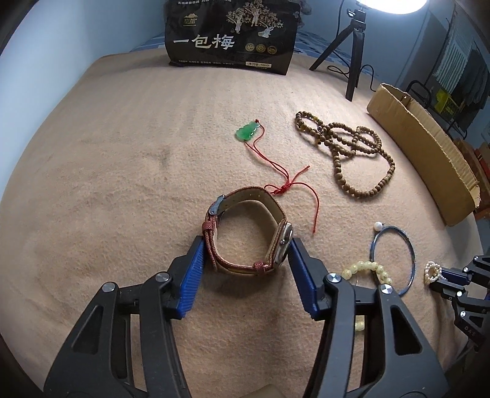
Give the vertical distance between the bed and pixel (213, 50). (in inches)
1.1
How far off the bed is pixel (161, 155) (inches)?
0.0
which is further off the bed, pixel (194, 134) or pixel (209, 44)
pixel (209, 44)
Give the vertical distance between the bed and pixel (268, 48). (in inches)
1.7
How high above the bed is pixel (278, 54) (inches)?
1.4
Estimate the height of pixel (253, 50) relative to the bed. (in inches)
1.4
